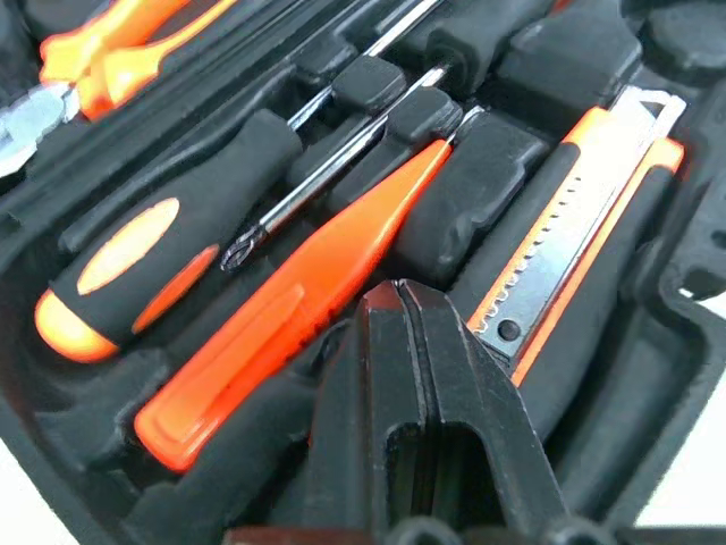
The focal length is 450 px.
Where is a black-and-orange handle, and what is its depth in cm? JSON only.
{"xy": [148, 260], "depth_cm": 10.3}
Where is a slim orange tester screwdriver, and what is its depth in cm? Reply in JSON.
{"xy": [323, 275], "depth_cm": 10.1}
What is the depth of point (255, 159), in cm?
11.6
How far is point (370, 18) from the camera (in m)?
0.140
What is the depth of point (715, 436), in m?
0.101
